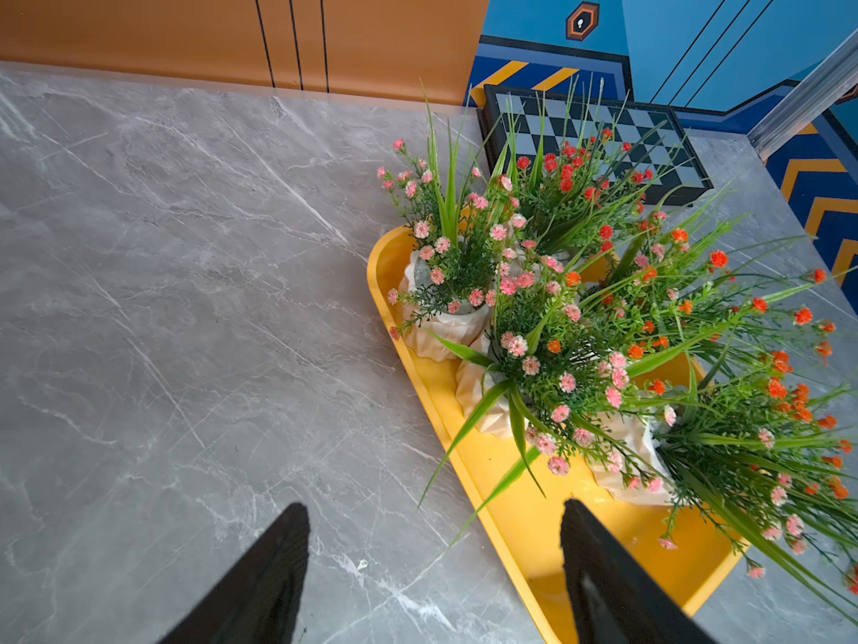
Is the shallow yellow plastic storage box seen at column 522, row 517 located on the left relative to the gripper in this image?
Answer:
No
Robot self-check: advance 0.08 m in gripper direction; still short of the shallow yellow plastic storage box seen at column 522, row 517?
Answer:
Yes
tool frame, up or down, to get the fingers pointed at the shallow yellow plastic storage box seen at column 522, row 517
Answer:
Down
